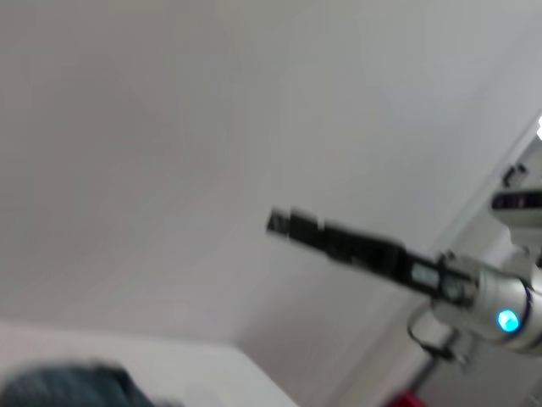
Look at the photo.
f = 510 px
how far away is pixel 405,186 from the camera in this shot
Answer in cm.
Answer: About 82.5 cm
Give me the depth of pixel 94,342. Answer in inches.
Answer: About 19.9 in
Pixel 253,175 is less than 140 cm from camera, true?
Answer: Yes
